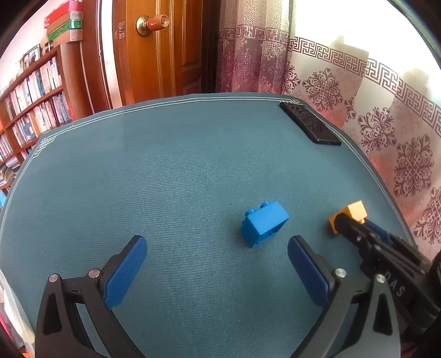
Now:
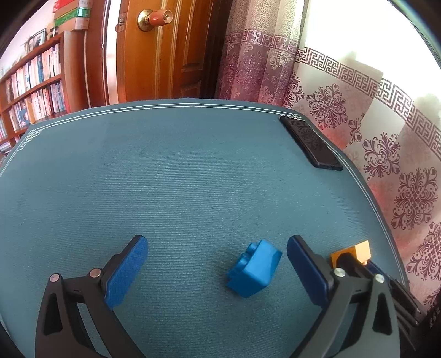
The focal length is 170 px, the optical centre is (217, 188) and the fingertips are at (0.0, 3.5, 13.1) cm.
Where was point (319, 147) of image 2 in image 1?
[320, 129]
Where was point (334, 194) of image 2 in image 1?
[335, 166]
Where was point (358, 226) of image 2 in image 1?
[359, 192]
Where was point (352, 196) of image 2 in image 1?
[352, 167]
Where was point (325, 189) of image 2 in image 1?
[326, 162]
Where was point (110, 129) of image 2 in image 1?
[126, 127]
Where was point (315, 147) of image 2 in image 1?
[316, 129]
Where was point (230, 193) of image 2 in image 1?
[239, 171]
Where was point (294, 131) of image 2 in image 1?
[294, 115]
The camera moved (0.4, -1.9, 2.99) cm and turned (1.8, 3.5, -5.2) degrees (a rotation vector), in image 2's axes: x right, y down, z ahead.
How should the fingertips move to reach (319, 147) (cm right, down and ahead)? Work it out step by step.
Match in image 1: (320, 129)
Lens distortion: too large to triangulate
Estimated depth: about 26.7 cm
Right of the camera: about 19.0 cm
Down from the camera: about -7.6 cm
From the fingertips = (right, down, depth) - fingertips = (19.0, -7.6, 26.7) - (0.0, 3.5, 13.1) = (19.0, -11.1, 13.6) cm
Would closing now pinch that exact spot? no
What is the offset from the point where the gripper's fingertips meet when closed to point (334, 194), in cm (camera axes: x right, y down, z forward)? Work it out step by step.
Match in image 1: (335, 166)
Lens distortion: too large to triangulate
Estimated depth: about 20.1 cm
Right of the camera: about 16.8 cm
Down from the camera: about 0.8 cm
From the fingertips = (right, down, depth) - fingertips = (16.8, 0.8, 20.1) - (0.0, 3.5, 13.1) = (16.8, -2.7, 7.0) cm
Would closing now pinch that exact spot? no
